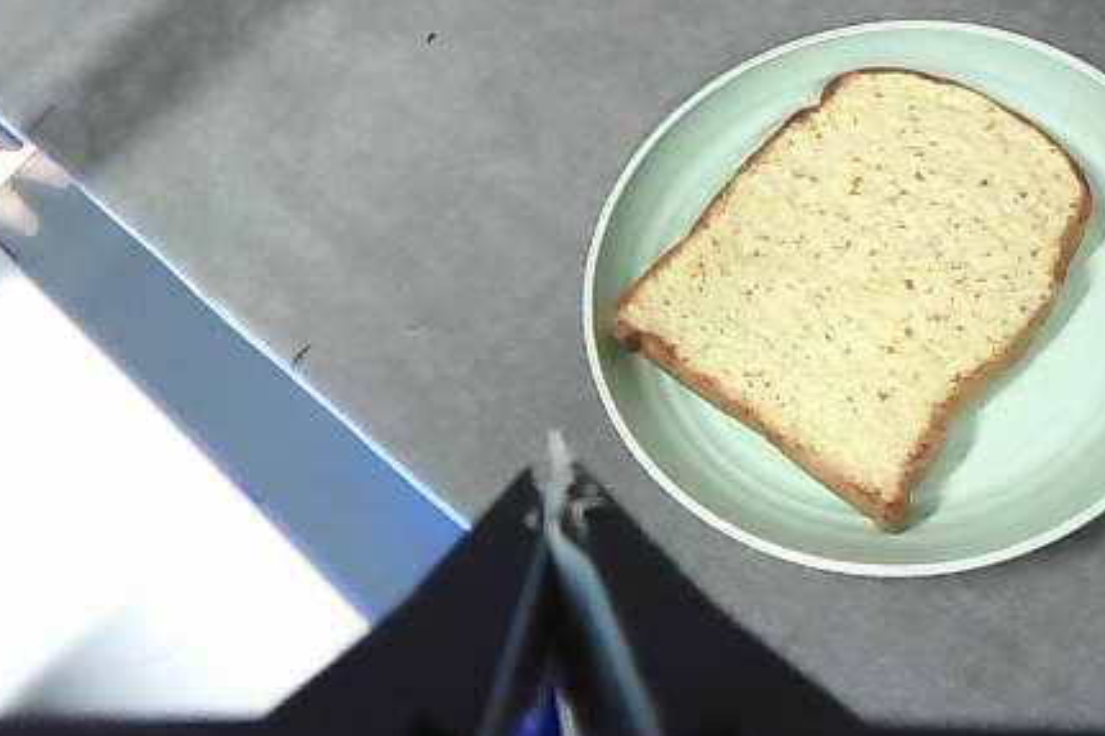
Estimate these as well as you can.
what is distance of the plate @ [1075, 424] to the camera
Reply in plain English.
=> The plate @ [1075, 424] appears at a camera distance of 14.0 in.
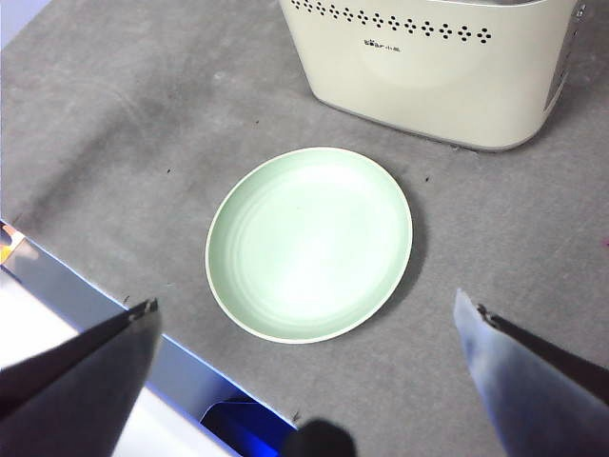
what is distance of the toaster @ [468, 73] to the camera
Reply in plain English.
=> The toaster @ [468, 73] appears at a camera distance of 12.9 in.
